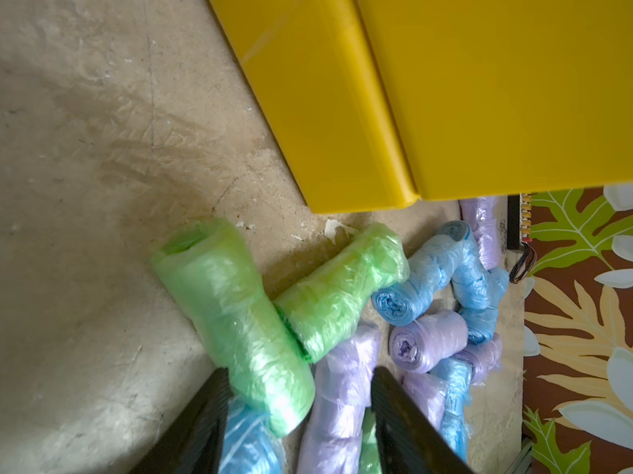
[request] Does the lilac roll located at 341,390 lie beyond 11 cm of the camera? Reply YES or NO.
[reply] YES
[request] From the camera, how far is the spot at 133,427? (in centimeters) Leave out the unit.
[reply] 11.3
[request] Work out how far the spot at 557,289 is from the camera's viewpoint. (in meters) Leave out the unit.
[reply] 0.598
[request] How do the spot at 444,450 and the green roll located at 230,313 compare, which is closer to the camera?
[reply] spot at 444,450
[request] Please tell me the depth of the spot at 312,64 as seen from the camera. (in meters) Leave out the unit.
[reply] 0.112
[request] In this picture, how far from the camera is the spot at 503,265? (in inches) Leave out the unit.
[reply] 18.8
